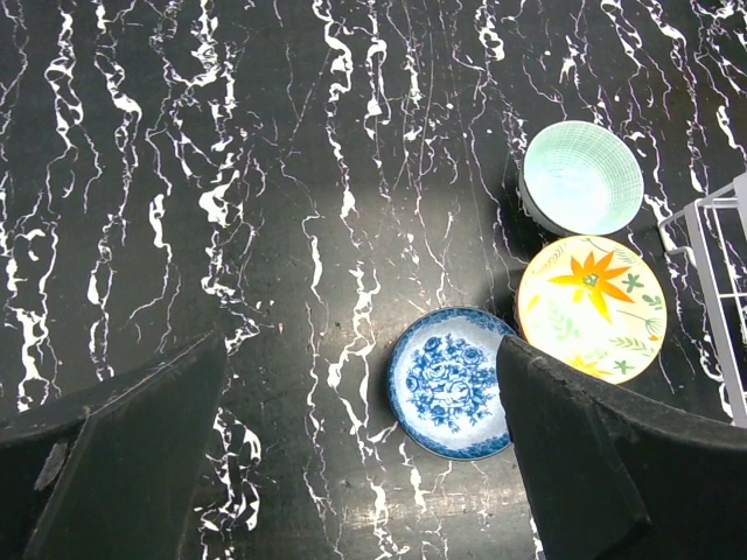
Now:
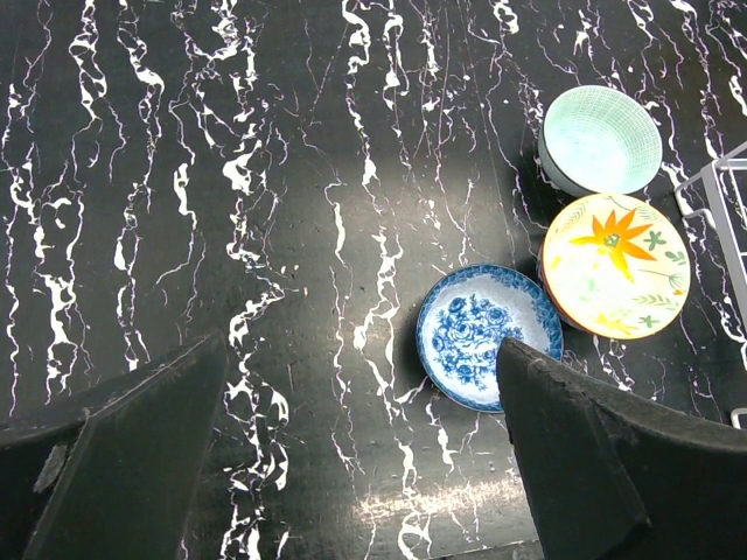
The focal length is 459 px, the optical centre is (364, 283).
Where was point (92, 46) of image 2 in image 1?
[69, 71]
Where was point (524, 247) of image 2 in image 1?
[503, 283]
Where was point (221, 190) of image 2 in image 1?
[197, 222]
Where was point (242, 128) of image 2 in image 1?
[219, 158]
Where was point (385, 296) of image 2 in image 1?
[361, 333]
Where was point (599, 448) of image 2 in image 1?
on the gripper
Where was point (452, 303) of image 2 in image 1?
[427, 343]
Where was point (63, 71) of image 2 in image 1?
[39, 97]
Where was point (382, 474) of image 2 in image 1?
[353, 514]
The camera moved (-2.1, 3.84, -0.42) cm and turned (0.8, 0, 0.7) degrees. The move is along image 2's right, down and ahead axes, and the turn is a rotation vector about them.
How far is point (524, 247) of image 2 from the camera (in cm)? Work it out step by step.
Match in image 1: (503, 283)
Lens distortion: small
With the camera's turn undone = (503, 283) rotated by (-0.8, 0, -0.7) degrees = (503, 288)
Parallax in y = 288 - 247 = 41 px
Pixels from centre = 288 - 283 = 5 px
Depth = (focal length · move down - pixels from centre · move ahead) / parallax = (459 · 3.84 - 5 · (-0.42)) / 41 = (1762.56 - (-2.1)) / 41 = 1764.66 / 41 = 43.0 cm
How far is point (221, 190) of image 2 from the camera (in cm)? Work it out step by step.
Match in image 1: (197, 222)
Lens distortion: small
With the camera's turn undone = (197, 222) rotated by (-0.8, 0, -0.7) degrees = (197, 231)
Parallax in y = 231 - 190 = 41 px
Pixels from centre = 231 - 283 = -52 px
Depth = (focal length · move down - pixels from centre · move ahead) / parallax = (459 · 3.84 - (-52) · (-0.42)) / 41 = (1762.56 - 21.84) / 41 = 1740.72 / 41 = 42.5 cm
